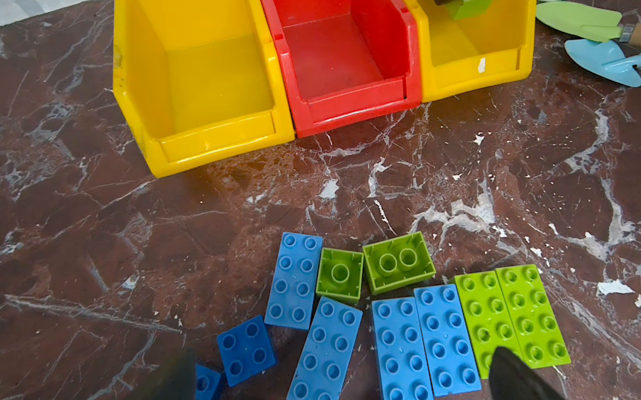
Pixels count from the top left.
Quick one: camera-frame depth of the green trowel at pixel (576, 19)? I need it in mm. 362 millimetres
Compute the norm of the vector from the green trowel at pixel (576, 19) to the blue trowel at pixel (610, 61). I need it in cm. 6.9 centimetres
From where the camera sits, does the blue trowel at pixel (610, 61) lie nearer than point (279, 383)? no
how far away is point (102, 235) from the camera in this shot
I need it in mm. 280 millimetres
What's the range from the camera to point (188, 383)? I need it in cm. 9.6 centimetres
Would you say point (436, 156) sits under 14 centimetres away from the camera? no
